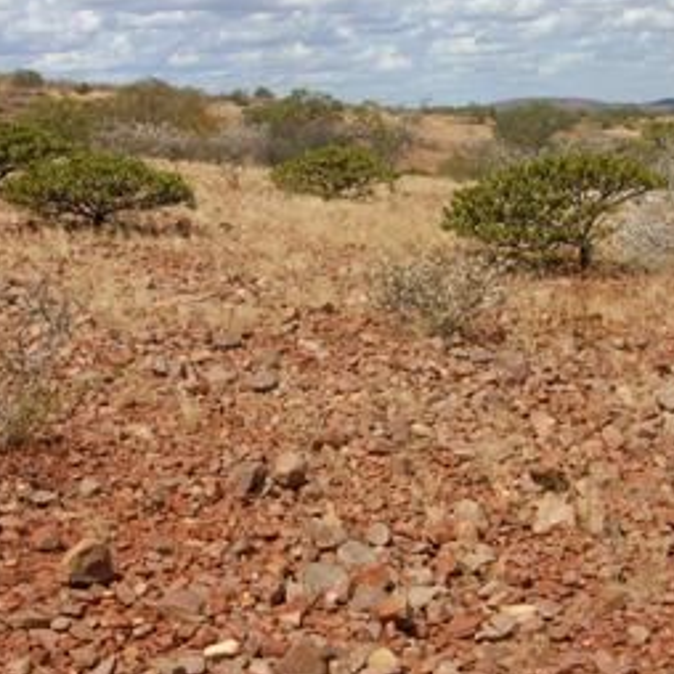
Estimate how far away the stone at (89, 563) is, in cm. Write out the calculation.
Edge pixels: (62, 564), (115, 563)
True size ≈ 20.5 cm
Size in the image = √((115 − 62)² + (564 − 563)²) = 53 px
Focal length ≈ 1240 px
Depth = focal length × true size / size in the image = 1240 × 20.5 / 53 = 479.6 cm
